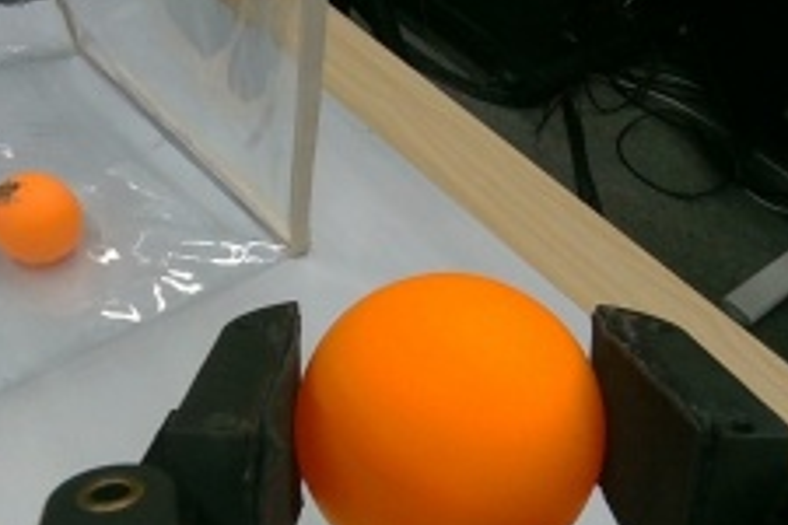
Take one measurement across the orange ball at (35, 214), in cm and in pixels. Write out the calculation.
Real size ~ 3.9 cm
Opposite edges: (35, 173), (35, 264)
Size in pixels = 264 - 173 = 91 px
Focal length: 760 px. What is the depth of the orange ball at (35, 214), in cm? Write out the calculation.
Depth = focal length * real size / size in pixels = 760 * 3.9 / 91 = 32.6 cm
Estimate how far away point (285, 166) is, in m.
0.39
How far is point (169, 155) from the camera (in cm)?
40.9
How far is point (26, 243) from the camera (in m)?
0.33
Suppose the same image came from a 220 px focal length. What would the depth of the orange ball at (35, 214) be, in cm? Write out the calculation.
Depth = focal length * real size / size in pixels = 220 * 3.9 / 91 = 9.4 cm
